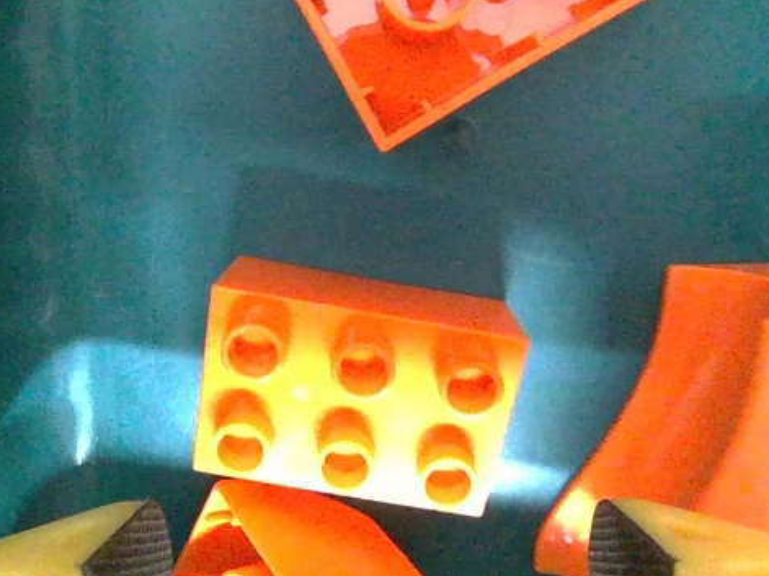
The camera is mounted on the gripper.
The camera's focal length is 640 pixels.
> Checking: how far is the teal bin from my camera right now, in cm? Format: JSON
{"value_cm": 10.3}
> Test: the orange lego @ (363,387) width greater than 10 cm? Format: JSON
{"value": false}
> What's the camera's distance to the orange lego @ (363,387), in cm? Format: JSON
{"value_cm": 9.5}
